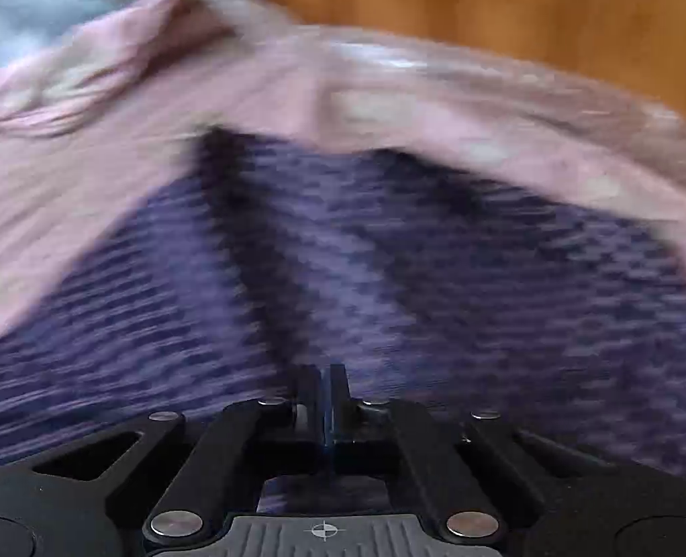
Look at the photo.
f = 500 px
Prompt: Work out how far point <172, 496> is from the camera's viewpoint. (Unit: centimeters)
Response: About 6.3 centimeters.

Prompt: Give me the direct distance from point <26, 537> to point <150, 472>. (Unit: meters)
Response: About 0.025 meters.

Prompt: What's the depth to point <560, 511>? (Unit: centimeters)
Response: About 5.8 centimeters.

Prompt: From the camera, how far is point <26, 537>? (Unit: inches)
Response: About 1.9 inches.

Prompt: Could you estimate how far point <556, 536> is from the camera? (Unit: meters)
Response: About 0.054 meters.

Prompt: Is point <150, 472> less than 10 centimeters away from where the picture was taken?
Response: Yep.

